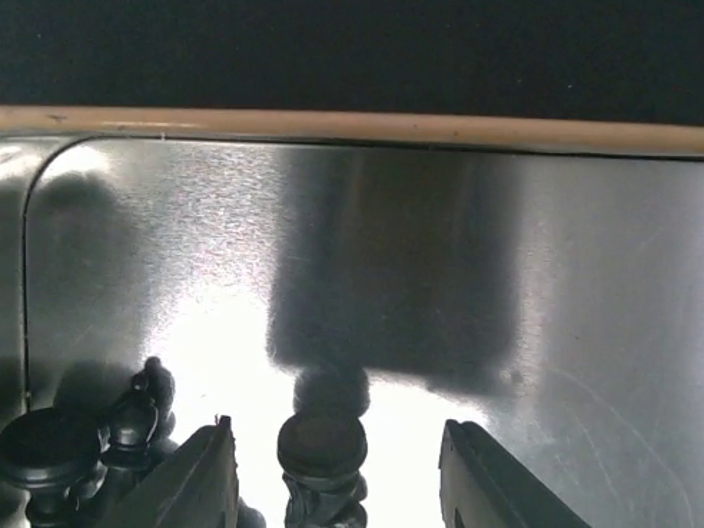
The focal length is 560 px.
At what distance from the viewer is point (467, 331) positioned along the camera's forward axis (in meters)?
0.114

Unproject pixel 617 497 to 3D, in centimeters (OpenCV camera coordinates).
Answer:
(5.5, 4.8, 11.8)

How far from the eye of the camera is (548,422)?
0.116 meters

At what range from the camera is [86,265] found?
0.117 metres

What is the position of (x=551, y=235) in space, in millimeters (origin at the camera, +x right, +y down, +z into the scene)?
(38, -6, 110)

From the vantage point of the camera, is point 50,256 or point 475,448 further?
point 50,256

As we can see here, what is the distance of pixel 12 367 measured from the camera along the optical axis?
0.369 feet

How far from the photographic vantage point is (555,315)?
11.3cm

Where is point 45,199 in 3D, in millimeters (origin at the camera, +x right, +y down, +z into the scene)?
(-65, -14, 115)

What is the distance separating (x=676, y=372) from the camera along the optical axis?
0.371 feet

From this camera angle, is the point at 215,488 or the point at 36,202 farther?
the point at 36,202

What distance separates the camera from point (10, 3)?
11.2cm

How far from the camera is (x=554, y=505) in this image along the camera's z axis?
0.064 m

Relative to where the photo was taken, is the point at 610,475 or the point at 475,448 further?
the point at 610,475

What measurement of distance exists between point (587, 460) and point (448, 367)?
0.034 meters

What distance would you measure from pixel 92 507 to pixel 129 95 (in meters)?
0.085

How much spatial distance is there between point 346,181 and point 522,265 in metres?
0.038

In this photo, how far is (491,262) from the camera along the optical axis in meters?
0.112

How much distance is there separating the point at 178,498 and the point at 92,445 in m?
0.058

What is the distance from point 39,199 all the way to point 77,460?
0.179 ft

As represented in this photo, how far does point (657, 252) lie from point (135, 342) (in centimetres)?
10.7
